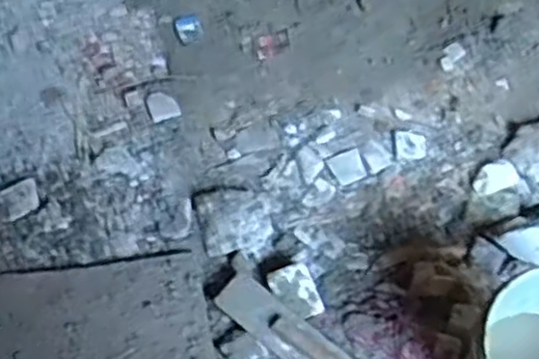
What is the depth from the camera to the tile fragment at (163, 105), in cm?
183.9
